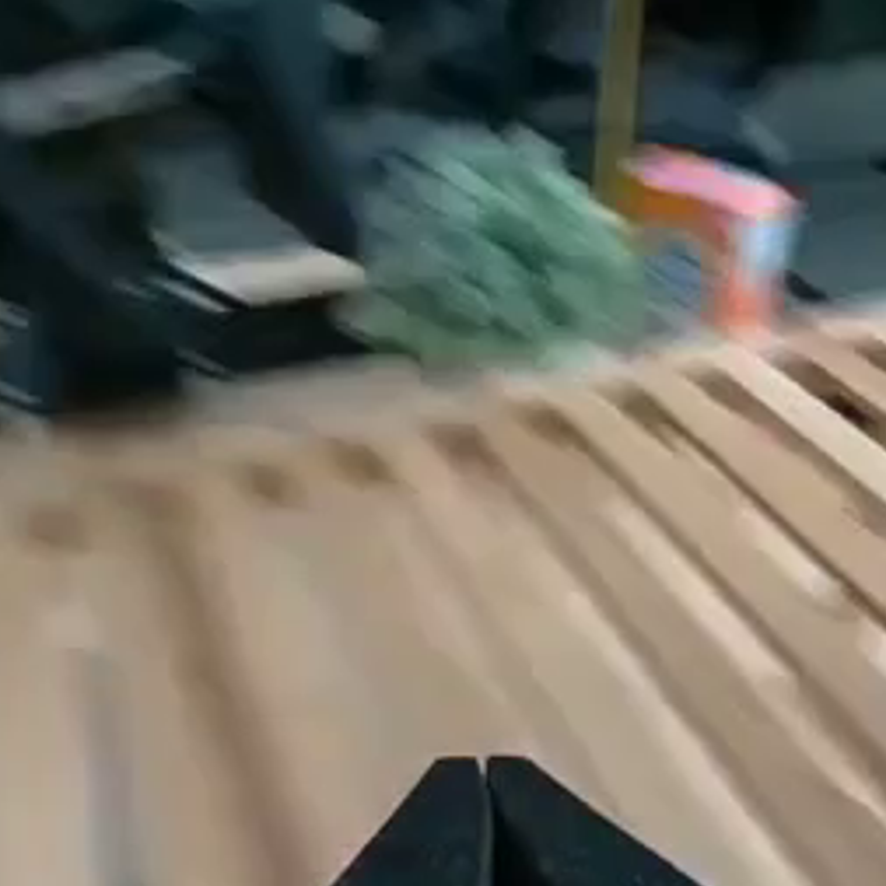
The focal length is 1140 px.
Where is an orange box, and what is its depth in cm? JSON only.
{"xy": [709, 215], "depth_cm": 57.3}
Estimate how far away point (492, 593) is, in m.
0.26
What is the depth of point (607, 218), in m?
0.57
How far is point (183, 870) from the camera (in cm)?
19.9
